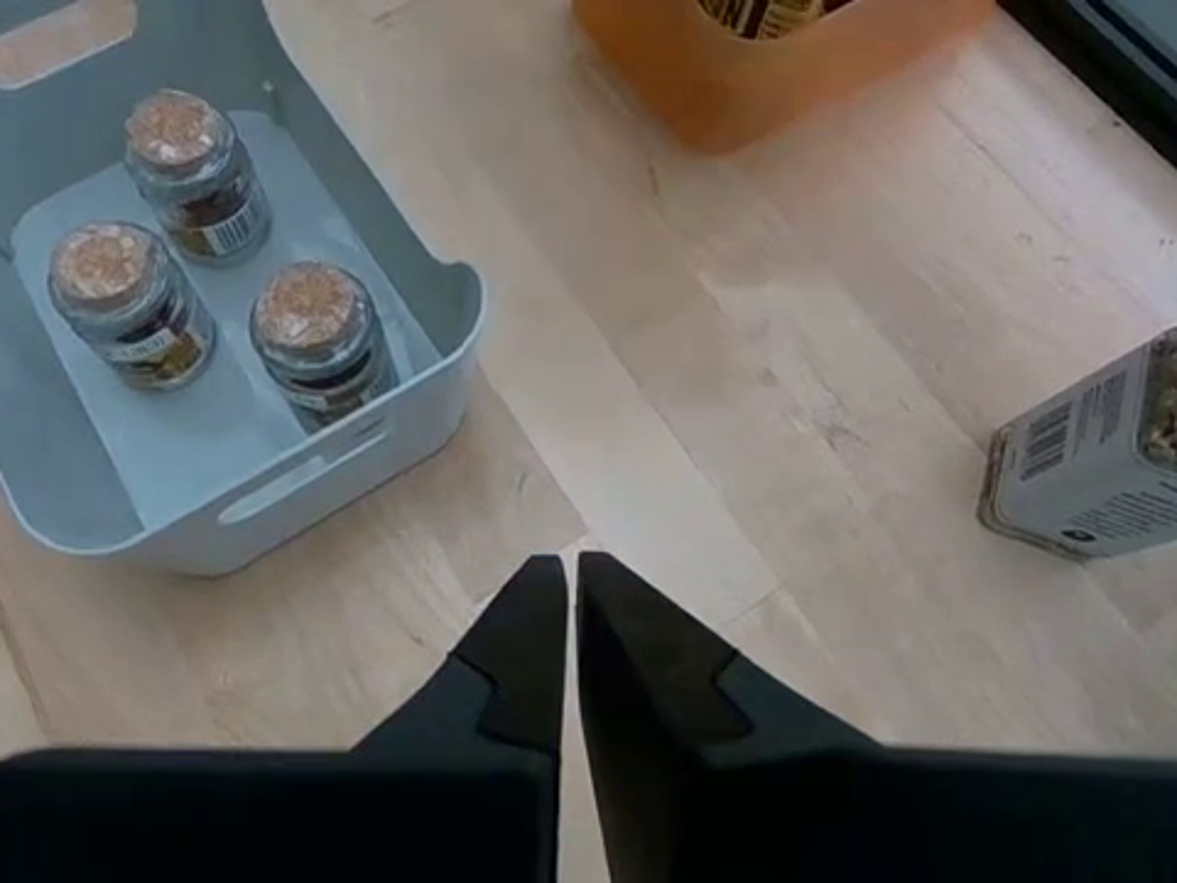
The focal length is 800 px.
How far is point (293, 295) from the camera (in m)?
0.241
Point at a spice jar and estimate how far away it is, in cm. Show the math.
Pixel: (123, 295)
Edge pixels: (68, 236), (201, 369)
Span in pixels = √((201 − 68)² + (369 − 236)²) = 188 px
True span ≈ 6.2 cm
Depth = focal length × true span / span in pixels = 800 × 6.2 / 188 = 26.4 cm
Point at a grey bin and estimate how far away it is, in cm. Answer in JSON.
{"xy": [172, 479], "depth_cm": 28.4}
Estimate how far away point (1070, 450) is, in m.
0.240
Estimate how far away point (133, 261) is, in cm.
24.9
